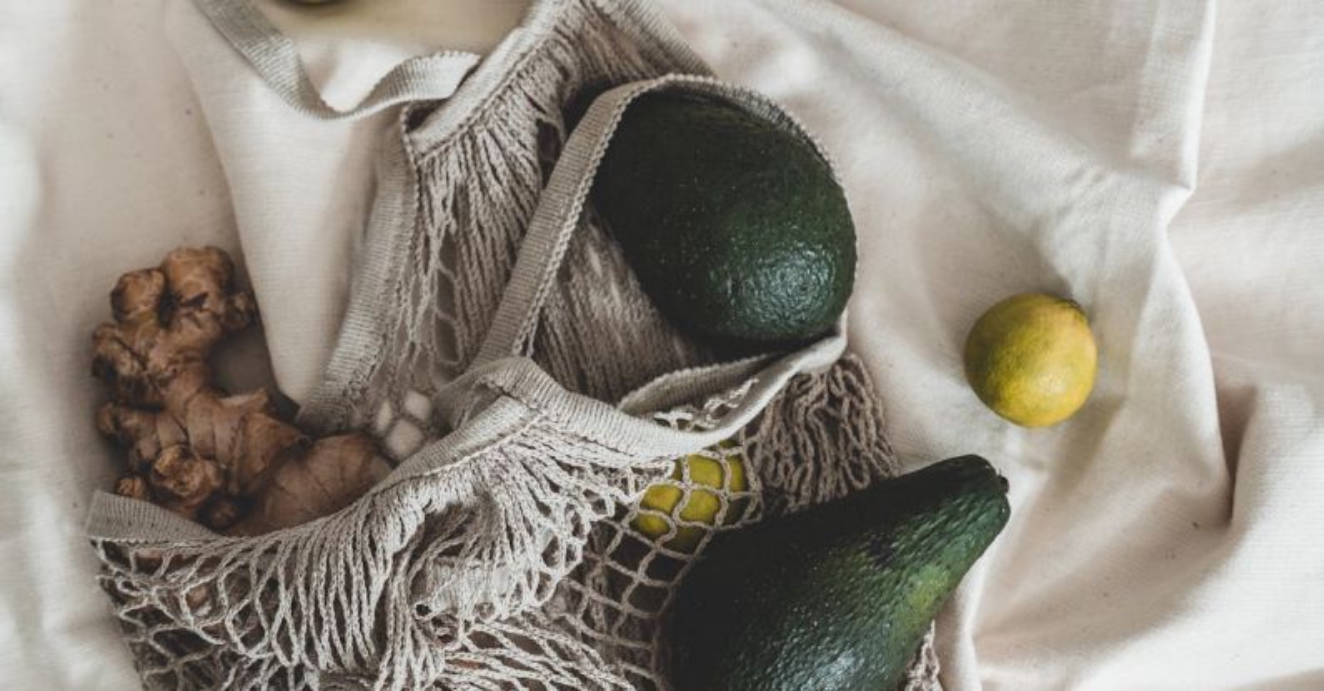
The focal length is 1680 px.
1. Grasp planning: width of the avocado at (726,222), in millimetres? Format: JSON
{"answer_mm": 96}
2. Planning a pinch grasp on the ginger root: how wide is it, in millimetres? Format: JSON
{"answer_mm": 74}
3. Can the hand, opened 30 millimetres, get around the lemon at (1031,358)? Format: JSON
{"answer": false}
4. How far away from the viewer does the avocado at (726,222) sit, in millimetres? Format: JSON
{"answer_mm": 537}
